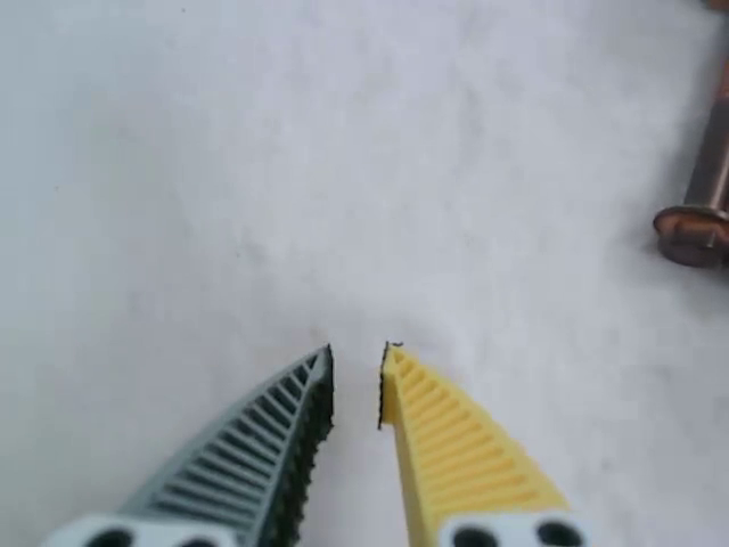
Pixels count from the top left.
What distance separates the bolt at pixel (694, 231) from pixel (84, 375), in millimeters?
Straight-line distance, the bolt at pixel (694, 231) to pixel (84, 375): 177 mm.

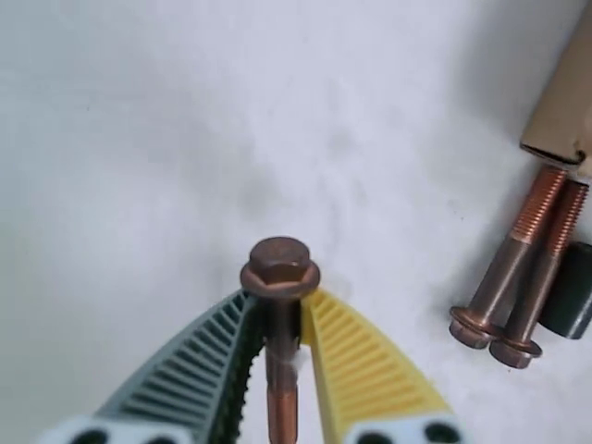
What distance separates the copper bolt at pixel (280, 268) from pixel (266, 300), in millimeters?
Straight-line distance, the copper bolt at pixel (280, 268) to pixel (266, 300): 9 mm.

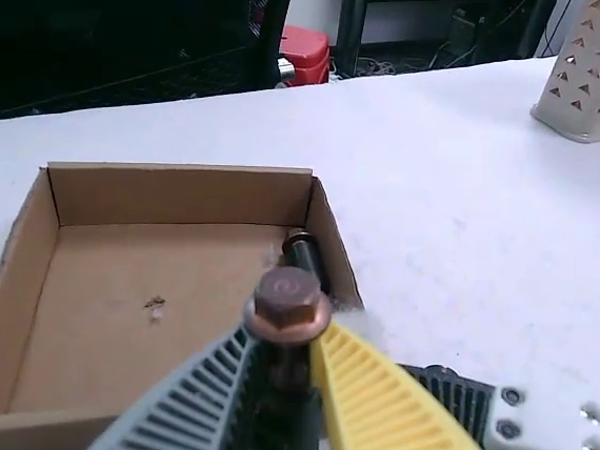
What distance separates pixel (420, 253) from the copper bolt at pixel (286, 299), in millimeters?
Straight-line distance, pixel (420, 253) to the copper bolt at pixel (286, 299): 201 mm.

